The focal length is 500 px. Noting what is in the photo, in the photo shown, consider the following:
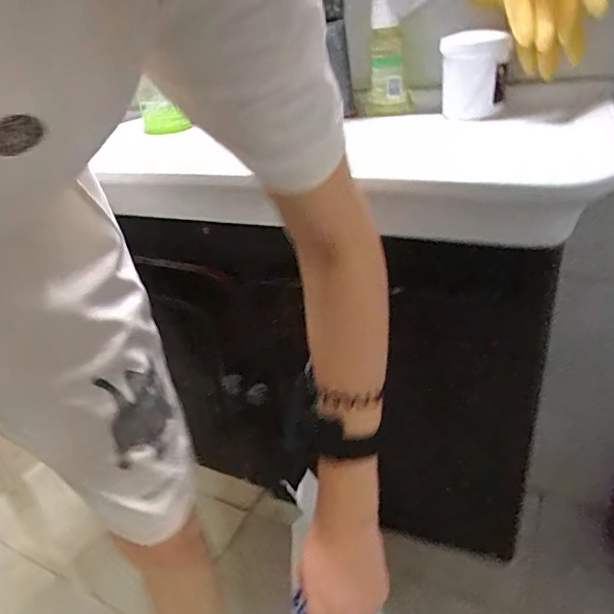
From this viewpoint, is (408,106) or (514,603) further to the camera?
(514,603)

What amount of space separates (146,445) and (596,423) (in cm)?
82.4

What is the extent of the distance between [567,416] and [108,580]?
3.348 ft

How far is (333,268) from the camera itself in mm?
356

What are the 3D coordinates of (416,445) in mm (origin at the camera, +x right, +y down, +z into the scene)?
(164, 207, 744)

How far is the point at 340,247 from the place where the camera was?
0.35 metres

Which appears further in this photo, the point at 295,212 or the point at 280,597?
the point at 280,597

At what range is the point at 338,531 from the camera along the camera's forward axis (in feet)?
1.35

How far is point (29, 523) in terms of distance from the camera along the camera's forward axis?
1.15 meters

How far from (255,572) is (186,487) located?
0.65 meters

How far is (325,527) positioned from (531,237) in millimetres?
295

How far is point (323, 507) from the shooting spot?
16.50 inches

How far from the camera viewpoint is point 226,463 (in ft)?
2.72

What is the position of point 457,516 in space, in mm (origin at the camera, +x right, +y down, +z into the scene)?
(212, 295, 700)

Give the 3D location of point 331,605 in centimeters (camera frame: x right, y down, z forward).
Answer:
(2.0, 24.1, 40.2)

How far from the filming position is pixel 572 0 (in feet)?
1.95

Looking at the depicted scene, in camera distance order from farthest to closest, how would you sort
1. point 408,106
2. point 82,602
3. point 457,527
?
point 82,602
point 408,106
point 457,527

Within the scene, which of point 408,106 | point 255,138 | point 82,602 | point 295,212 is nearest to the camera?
point 255,138

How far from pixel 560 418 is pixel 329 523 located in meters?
0.77

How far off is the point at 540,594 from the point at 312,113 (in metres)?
0.98

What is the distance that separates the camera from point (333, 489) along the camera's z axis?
41.6cm

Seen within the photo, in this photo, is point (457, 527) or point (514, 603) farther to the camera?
point (514, 603)

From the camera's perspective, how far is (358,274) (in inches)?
13.62
